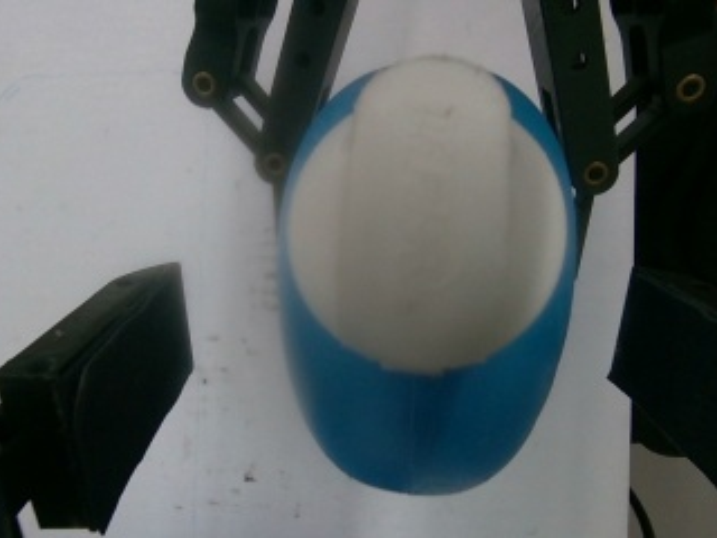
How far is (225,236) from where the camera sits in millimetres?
351

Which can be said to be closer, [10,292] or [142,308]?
[142,308]

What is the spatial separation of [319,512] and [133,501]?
0.138m

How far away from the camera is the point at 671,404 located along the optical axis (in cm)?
9.3

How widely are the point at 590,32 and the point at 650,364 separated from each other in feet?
0.212

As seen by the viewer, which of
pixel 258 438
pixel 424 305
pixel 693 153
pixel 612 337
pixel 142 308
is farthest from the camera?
pixel 693 153

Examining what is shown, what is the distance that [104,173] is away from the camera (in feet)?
1.191

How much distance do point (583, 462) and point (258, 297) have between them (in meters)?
0.246

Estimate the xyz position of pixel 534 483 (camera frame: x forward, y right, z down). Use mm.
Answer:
(323, 117, 142)

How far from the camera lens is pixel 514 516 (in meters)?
0.323

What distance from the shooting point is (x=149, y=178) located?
359mm

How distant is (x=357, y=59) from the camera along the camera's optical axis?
0.346m

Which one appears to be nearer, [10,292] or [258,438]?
[258,438]

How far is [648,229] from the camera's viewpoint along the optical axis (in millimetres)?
420

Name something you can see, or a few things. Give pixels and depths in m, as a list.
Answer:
- bottle (415, 431): 0.075 m
- cap (426, 211): 0.053 m

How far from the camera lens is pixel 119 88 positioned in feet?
1.195

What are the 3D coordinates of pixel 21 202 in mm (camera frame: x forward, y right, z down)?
(369, -262, -51)

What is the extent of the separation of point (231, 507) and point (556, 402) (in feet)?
0.777
